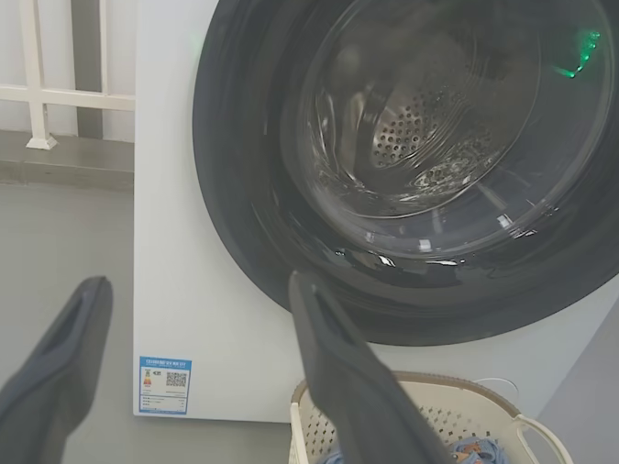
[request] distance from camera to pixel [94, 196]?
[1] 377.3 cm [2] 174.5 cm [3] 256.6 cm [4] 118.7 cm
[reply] 4
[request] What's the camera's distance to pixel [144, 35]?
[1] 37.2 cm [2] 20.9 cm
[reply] 1
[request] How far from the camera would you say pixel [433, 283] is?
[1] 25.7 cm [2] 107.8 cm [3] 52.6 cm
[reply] 3
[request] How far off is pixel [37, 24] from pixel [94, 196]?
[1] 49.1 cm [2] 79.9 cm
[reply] 1
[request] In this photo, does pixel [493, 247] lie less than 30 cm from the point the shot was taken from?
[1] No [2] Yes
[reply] 1
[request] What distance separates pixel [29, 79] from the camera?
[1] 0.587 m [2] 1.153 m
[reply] 2
